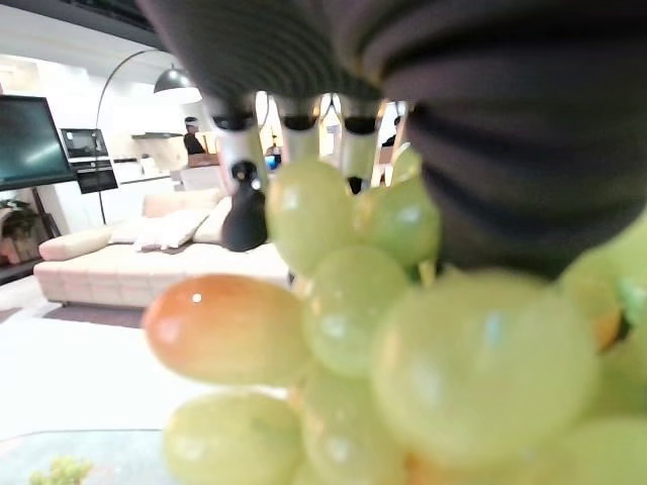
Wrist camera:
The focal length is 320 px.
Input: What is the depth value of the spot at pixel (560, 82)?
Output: 1.7 inches
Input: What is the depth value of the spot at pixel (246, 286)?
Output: 2.7 inches
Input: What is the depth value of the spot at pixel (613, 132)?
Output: 1.7 inches
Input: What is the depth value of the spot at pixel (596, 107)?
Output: 1.7 inches
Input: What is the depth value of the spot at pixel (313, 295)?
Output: 2.4 inches
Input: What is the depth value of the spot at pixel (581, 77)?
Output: 1.6 inches
